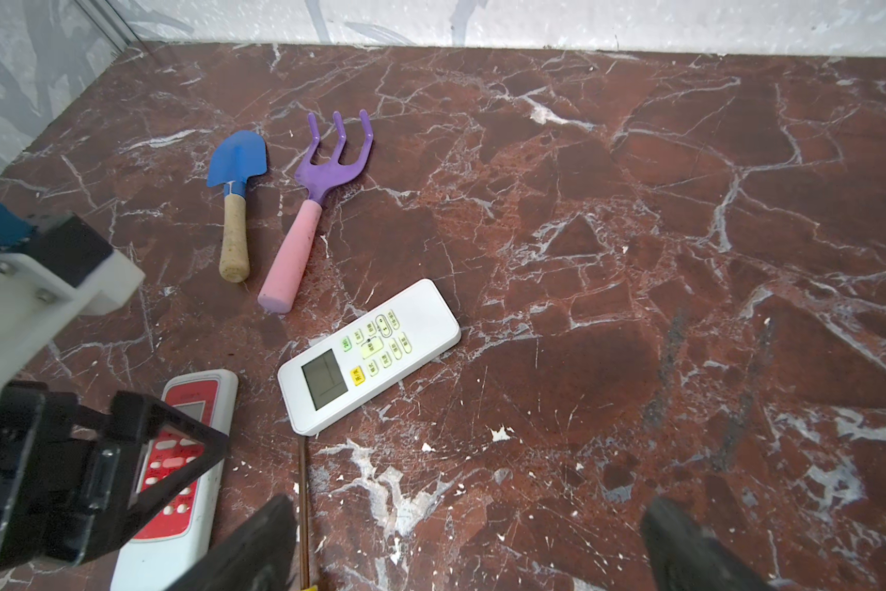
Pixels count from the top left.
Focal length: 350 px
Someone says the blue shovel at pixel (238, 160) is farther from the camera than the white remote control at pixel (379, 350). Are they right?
Yes.

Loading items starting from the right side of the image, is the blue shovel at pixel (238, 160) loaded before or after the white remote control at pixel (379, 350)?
After.

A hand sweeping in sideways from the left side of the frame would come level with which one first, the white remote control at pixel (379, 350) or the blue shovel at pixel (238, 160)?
The blue shovel.

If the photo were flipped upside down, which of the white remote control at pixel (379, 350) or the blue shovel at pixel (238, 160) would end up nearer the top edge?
The white remote control.

